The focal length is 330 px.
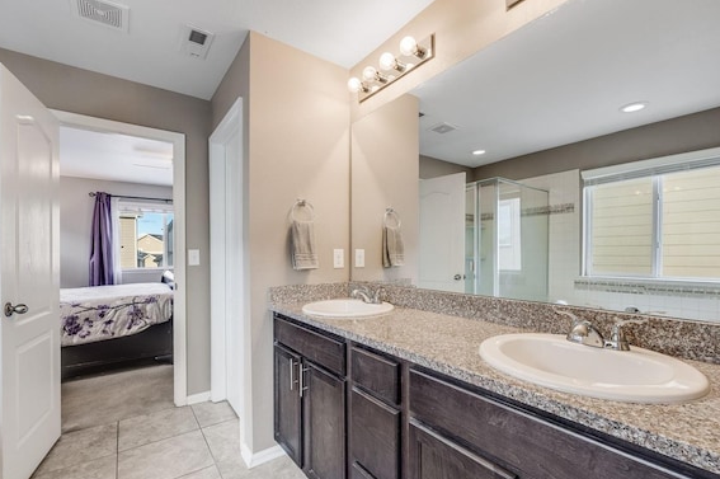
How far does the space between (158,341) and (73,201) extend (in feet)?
10.8

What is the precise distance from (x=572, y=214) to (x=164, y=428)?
2.62 metres

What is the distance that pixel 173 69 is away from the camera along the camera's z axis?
7.20 ft

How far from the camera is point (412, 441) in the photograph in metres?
1.00

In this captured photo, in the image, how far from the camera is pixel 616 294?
3.50 ft

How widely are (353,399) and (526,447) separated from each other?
0.67 metres

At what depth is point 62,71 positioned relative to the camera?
6.91 ft

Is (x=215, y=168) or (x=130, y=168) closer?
(x=215, y=168)

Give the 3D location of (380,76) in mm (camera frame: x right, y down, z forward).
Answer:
(115, -931, 1916)

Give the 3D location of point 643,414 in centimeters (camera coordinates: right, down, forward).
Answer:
(52, 32, 60)

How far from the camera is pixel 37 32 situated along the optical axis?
1.81 meters

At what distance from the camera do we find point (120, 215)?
558 cm

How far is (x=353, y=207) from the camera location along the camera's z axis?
2117 mm

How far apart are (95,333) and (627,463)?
3.95m

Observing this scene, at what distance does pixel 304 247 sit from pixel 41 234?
1457 millimetres

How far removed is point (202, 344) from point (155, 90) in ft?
6.41

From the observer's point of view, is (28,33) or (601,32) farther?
(28,33)

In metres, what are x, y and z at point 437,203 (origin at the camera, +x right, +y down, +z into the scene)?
(0.40, -0.18, 1.71)

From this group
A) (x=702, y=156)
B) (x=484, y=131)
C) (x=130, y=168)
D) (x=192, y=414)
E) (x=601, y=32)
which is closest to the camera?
(x=702, y=156)

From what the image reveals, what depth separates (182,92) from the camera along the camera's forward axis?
2512 millimetres

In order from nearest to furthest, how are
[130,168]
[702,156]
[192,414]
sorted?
[702,156]
[192,414]
[130,168]

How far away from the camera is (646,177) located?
101 cm

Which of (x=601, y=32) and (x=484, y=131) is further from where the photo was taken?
(x=484, y=131)
